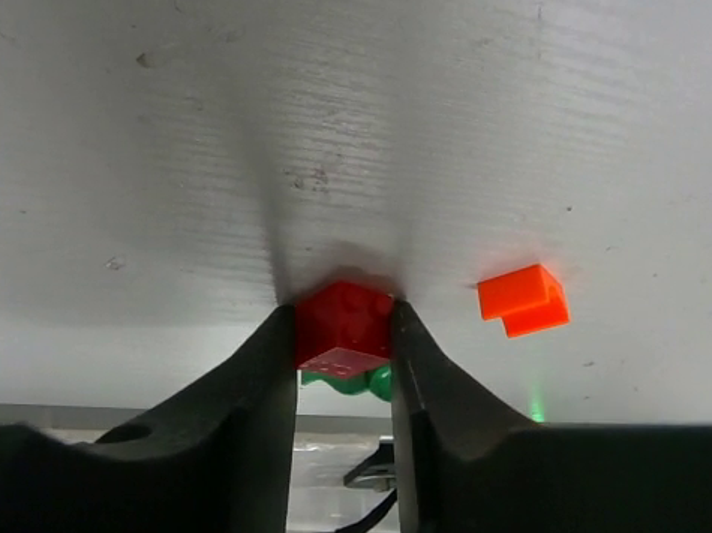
<question>For this image, determine the depth of the spot at pixel <412, 32>. Answer in inches.</question>
<answer>3.0 inches</answer>
<question>Is it the spot at pixel <63, 178> or the red lego @ <350, 337> that's closer to the camera?</question>
<answer>the spot at pixel <63, 178></answer>
<question>Need depth of the spot at pixel <327, 217> from the camera. Answer in inches.</question>
<answer>4.5 inches</answer>
<question>I need the actual distance from the spot at pixel <327, 217> to the red lego @ <350, 337>, not the on-screen one. Answer in inches.</question>
<answer>1.4 inches</answer>
<question>Ranking the spot at pixel <147, 21> and the spot at pixel <161, 145> by distance from the camera, which comes out farther?</question>
<answer>the spot at pixel <161, 145></answer>
<question>Camera distance of the spot at pixel <275, 520>, in inches?</question>
<answer>4.6 inches</answer>
<question>How far away from the viewer does the spot at pixel <619, 205> sit, in inches?</question>
<answer>4.5 inches</answer>
